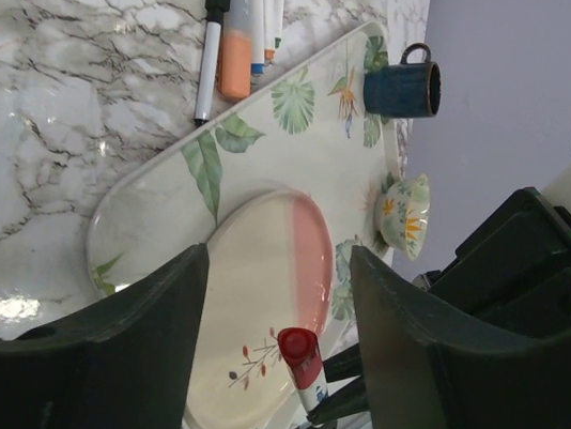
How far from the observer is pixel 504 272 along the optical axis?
16.5 cm

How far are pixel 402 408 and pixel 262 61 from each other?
293 mm

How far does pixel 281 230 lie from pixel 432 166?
445 mm

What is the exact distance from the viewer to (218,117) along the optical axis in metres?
0.284

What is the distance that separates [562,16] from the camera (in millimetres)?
638

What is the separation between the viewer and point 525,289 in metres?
0.164

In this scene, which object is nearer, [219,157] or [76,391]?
[76,391]

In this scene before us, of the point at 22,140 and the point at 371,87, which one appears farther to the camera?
the point at 371,87

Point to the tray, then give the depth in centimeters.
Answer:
(155,211), 26.7 centimeters

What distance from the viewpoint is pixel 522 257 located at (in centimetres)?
16.1

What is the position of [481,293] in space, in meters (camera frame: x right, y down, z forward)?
(0.080, 0.032, 0.169)

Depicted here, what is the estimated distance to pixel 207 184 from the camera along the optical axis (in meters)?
0.301

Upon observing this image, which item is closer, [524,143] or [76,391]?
[76,391]

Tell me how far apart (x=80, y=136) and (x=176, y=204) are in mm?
76

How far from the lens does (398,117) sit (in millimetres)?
507

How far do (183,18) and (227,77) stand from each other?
0.047 m

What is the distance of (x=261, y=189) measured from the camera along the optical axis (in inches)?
13.92

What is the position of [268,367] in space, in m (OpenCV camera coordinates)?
(-0.015, 0.138, 0.382)
